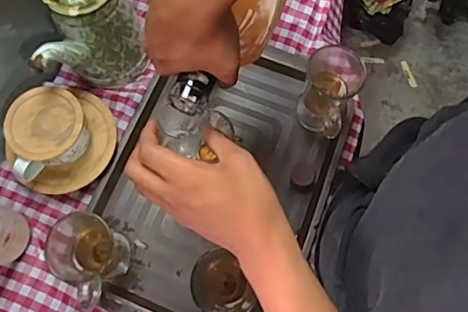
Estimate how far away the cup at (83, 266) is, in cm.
60.6
